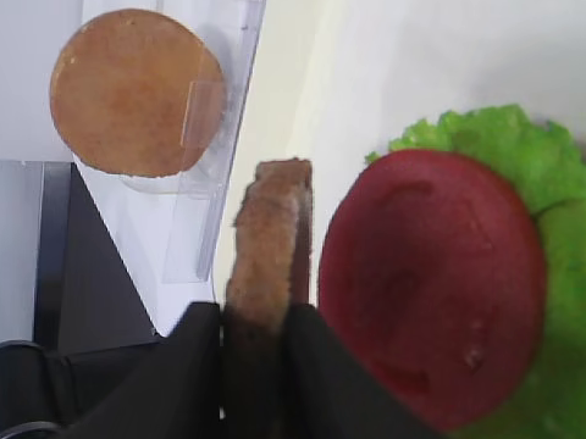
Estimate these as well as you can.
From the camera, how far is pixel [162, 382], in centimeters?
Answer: Roughly 8.4 centimeters.
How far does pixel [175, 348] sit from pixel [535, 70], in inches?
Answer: Roughly 5.3 inches.
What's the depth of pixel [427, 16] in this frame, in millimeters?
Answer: Roughly 212 millimeters.
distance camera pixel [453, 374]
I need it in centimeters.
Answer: Roughly 16.7 centimeters.
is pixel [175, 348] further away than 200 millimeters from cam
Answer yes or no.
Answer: No.
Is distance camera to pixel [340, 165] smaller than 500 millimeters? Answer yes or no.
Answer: Yes.
